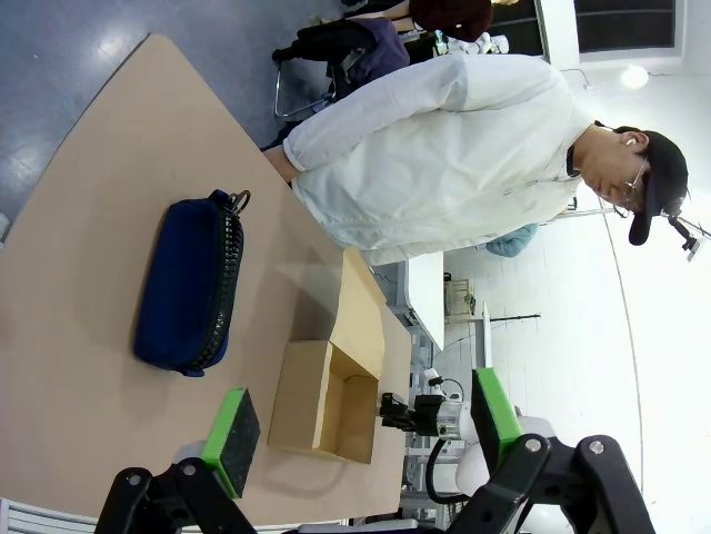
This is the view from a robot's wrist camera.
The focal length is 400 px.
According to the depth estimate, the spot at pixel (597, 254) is four hundred seven centimetres from the camera.
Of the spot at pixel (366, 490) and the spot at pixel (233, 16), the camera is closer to the spot at pixel (366, 490).
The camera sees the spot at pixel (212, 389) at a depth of fifty-one centimetres.
